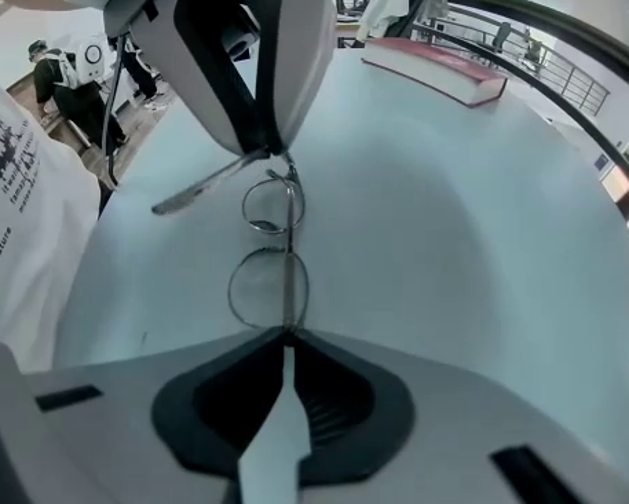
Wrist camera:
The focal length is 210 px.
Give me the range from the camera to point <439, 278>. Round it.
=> approximately 0.14 meters
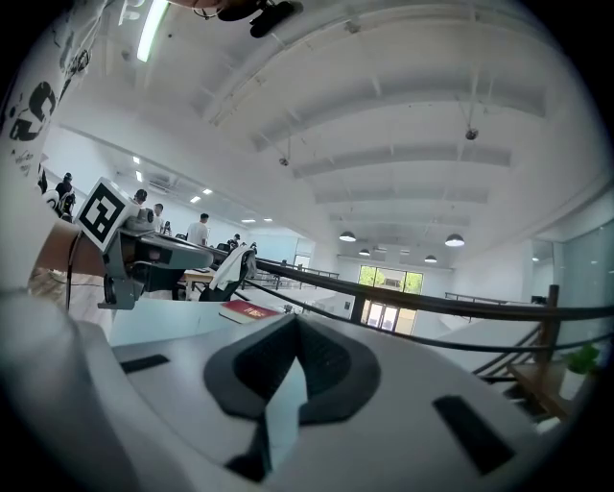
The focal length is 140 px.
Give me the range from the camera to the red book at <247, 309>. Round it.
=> approximately 0.65 meters
